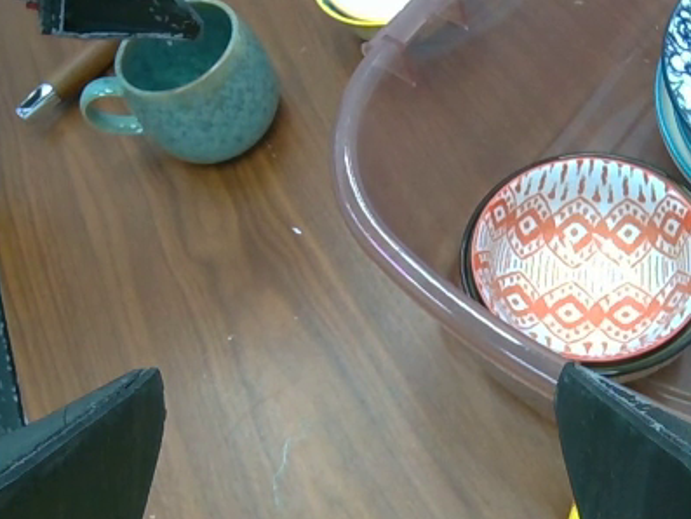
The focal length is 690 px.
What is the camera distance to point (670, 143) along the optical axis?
0.376 metres

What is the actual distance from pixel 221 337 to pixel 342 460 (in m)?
0.122

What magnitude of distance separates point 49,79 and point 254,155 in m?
0.212

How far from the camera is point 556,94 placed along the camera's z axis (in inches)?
19.05

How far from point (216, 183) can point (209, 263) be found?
0.228ft

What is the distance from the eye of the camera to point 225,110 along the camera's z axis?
0.478 meters

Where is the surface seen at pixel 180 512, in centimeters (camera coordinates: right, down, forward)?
(-10.0, 15.4, 40.8)

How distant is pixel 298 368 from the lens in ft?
1.423

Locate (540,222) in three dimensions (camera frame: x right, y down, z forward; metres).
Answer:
(0.112, -0.021, 0.393)

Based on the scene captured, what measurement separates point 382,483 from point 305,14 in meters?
0.396

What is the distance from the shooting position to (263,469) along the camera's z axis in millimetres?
407

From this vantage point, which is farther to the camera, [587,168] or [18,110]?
[18,110]

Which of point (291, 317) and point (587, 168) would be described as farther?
point (291, 317)

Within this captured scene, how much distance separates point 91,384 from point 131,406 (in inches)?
14.59

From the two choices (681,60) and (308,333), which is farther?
(308,333)

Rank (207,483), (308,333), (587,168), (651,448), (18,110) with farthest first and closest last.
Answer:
(18,110) > (308,333) > (207,483) > (587,168) > (651,448)

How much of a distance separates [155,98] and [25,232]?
180 millimetres

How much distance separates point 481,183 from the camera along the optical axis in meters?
0.465

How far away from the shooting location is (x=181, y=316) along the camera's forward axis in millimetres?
477

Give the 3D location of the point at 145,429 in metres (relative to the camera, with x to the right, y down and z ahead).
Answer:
(-0.040, 0.034, 0.136)

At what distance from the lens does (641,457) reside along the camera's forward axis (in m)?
0.101

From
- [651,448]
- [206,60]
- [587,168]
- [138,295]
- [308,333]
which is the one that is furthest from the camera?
[206,60]

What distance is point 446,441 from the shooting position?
0.387 metres
